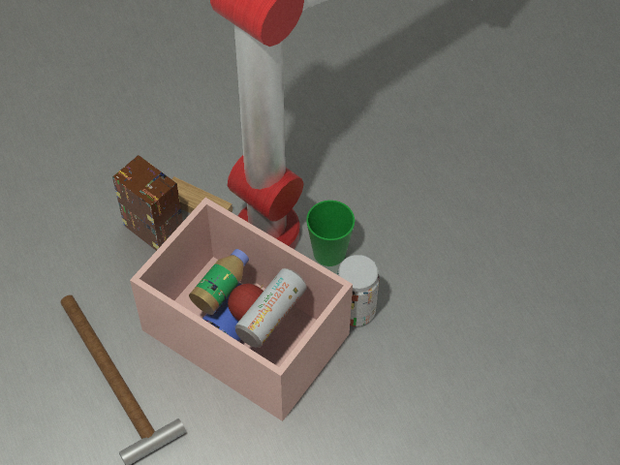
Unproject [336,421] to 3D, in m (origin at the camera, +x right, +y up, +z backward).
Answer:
(0.044, -0.315, -1.891)

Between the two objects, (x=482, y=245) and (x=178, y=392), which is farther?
(x=482, y=245)

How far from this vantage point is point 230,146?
2206mm

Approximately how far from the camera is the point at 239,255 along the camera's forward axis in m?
1.901

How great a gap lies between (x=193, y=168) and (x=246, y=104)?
460 mm

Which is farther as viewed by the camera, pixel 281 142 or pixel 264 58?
pixel 281 142

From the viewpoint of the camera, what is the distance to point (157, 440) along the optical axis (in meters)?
1.845

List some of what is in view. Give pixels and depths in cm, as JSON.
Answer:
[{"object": "cup", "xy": [330, 227], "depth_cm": 205.9}, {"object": "jar", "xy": [361, 287], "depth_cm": 188.0}]

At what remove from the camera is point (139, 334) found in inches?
77.91

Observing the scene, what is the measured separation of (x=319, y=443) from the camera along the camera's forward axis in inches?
73.62

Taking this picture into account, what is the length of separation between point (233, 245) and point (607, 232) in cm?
69.4

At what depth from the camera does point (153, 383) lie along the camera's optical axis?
192.8cm

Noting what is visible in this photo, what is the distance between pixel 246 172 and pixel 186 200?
24.0 centimetres

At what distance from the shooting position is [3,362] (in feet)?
6.390

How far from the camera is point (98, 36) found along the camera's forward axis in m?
2.362

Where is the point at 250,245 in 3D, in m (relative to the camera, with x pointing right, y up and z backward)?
(-0.101, -0.022, -1.938)

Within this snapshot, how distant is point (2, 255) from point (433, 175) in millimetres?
814
